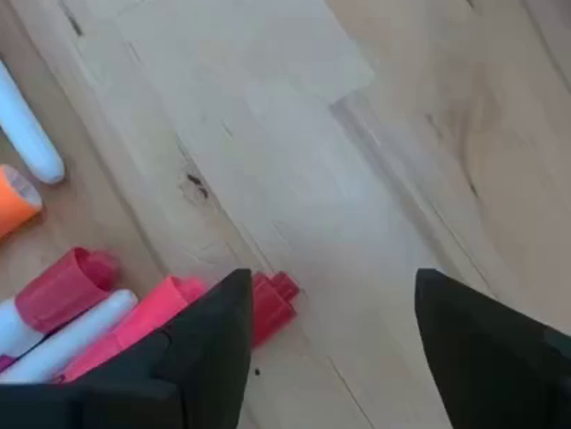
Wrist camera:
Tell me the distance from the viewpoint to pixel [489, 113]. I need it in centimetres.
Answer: about 15.8 cm
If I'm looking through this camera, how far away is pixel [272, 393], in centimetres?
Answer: about 14.8 cm
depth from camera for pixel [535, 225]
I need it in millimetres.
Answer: about 153 mm
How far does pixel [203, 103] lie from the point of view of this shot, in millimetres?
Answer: about 161 mm
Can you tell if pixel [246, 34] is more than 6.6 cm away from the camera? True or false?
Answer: true
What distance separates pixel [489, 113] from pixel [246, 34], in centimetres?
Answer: about 9.1 cm
